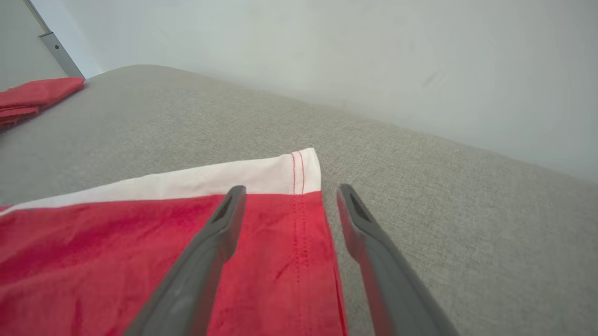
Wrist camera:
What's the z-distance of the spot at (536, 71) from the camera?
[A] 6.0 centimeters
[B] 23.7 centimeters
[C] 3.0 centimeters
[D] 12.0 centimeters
B

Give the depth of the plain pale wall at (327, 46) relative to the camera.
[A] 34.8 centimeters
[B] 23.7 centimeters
A

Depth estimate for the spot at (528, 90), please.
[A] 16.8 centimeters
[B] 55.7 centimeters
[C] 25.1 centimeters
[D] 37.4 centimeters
C

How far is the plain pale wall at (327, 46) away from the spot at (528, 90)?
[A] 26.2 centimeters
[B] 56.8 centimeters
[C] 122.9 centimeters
A

